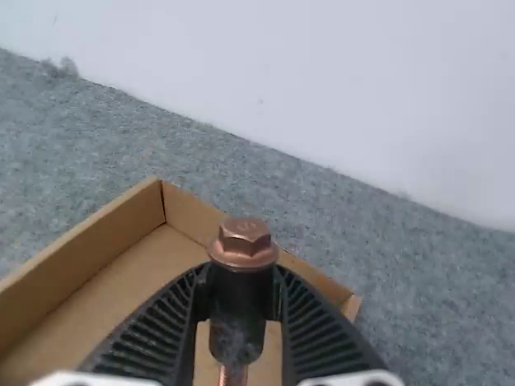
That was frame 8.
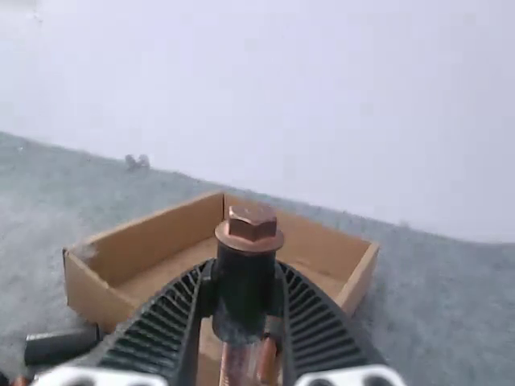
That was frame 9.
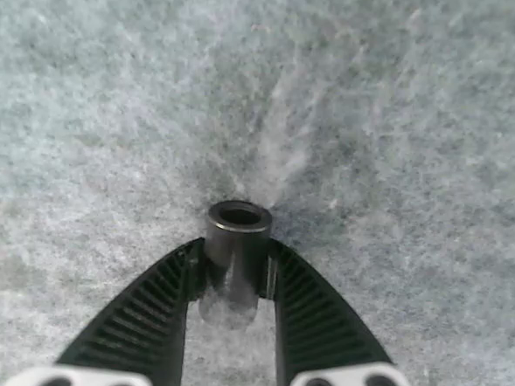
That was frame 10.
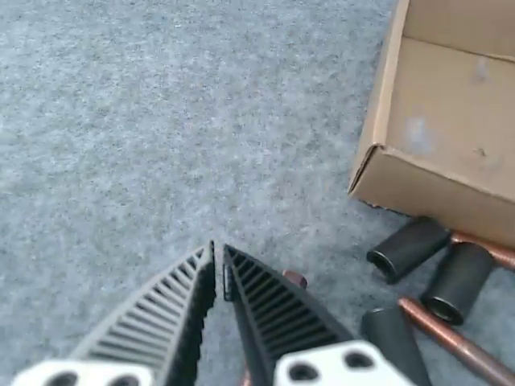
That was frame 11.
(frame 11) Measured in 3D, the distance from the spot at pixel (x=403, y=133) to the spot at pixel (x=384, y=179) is 8 centimeters.
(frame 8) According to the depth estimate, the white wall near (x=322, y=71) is 33 centimeters from the camera.
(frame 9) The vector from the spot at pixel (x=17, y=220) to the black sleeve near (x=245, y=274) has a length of 36 centimeters.
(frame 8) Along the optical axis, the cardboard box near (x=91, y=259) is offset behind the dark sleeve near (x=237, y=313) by 13 centimeters.
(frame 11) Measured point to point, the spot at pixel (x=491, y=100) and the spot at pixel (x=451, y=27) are 6 centimeters apart.
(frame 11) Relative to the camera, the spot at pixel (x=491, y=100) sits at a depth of 25 centimeters.
